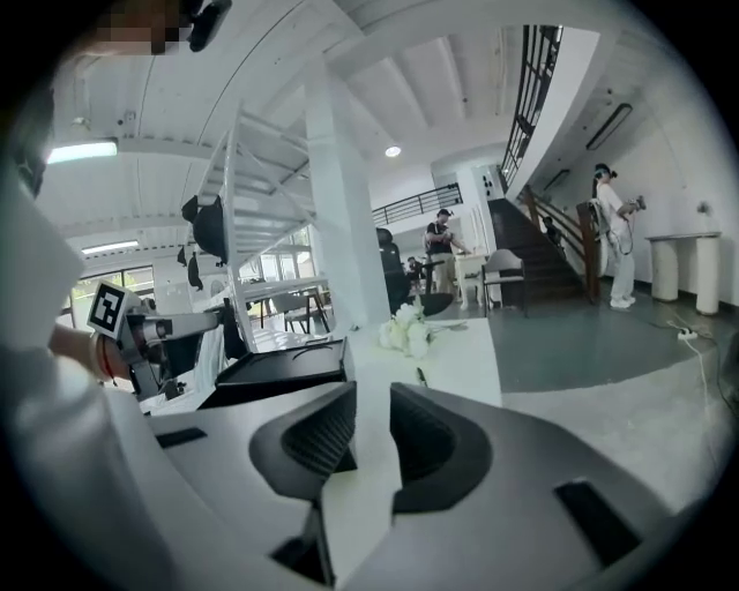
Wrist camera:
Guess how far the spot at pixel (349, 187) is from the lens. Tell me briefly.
Around 77 cm.

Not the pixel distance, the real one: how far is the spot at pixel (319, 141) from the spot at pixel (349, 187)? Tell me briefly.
38 cm or so.

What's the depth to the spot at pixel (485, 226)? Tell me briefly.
206 cm from the camera.

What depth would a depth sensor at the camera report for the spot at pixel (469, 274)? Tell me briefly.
Estimated at 227 cm.

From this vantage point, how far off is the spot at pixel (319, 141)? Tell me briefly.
Looks like 76 cm.

